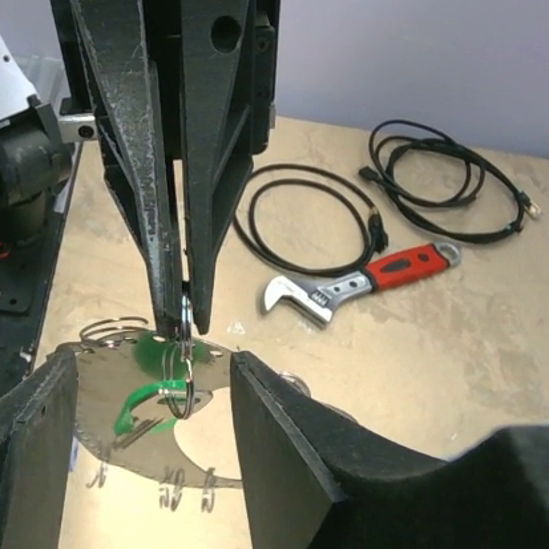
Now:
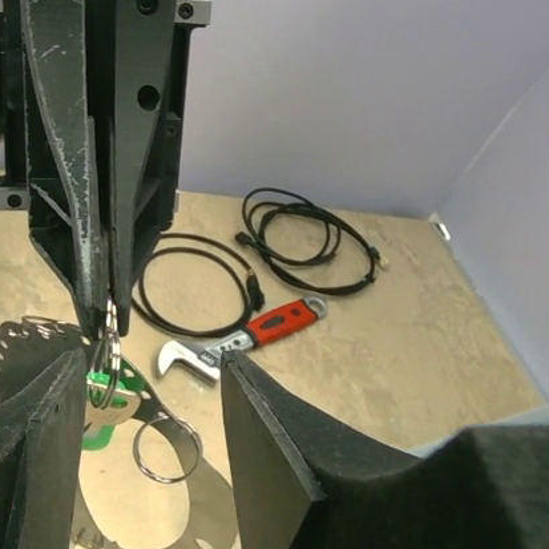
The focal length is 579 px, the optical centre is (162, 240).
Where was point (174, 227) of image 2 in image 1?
[290, 158]
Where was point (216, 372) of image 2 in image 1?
[327, 313]
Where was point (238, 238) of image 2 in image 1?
[362, 173]
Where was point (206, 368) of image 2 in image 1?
[317, 308]
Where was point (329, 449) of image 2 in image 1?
on the gripper
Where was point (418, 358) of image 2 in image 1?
out of view
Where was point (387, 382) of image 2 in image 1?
[528, 344]
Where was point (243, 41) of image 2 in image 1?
out of view
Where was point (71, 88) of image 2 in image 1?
moved
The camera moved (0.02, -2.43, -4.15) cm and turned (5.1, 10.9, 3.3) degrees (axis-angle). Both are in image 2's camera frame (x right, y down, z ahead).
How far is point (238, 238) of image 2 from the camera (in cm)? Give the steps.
Match in image 1: (362, 173)
Lens distortion: small
With the camera's turn undone = (362, 173) rotated by (-5.1, -10.9, -3.3) degrees = (242, 219)
Shift in y = 219 - 238 = -19 px
Pixels from centre = 219 - 240 = -21 px
Depth = (focal length * move down - pixels from centre * move ahead) / shift = (579 * (-2.43) - (-21) * (-4.15)) / (-19) = (-1406.97 - 87.15) / (-19) = -1494.12 / (-19) = 78.6 cm
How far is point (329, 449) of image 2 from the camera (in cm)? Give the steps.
Match in image 1: it moves with the camera, so can't triangulate
Depth by eye ≈ 7.3 cm
